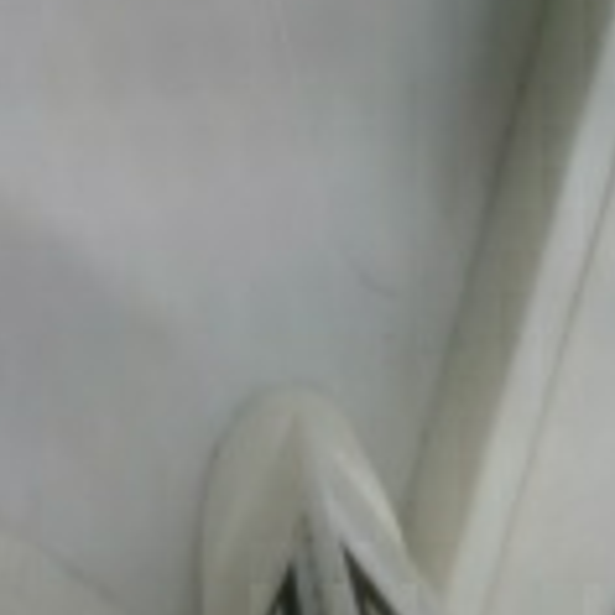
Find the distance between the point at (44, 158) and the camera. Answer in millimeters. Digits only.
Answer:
141
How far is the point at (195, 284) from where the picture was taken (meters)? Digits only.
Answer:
0.146
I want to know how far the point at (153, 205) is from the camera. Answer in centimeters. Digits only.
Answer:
14.4
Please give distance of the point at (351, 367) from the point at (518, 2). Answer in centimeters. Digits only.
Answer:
4.8
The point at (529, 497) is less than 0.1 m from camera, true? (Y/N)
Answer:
N
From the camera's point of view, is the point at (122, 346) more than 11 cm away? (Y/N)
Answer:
Y
